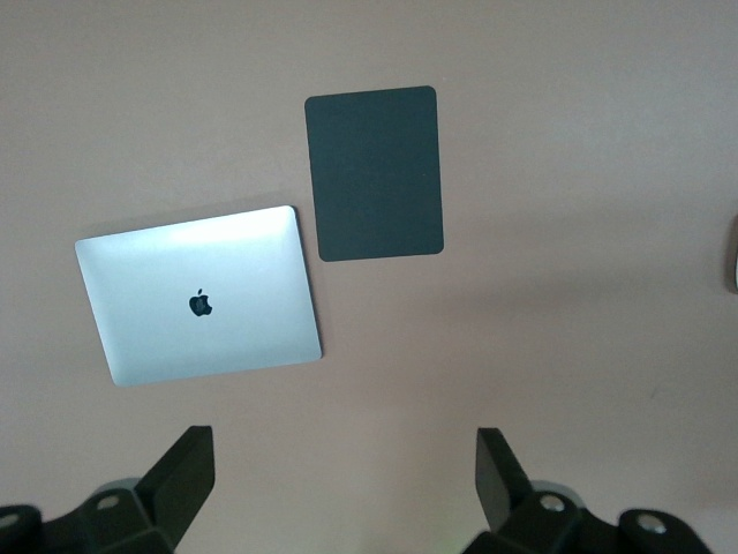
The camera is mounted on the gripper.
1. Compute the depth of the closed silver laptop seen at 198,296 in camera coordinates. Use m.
0.603 meters.
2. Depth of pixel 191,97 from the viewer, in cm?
56.5 centimeters.
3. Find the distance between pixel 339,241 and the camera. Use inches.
23.3 inches.
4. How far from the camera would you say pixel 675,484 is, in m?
0.638 meters.
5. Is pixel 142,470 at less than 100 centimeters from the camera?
Yes.
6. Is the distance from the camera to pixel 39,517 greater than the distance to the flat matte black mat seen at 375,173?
No.
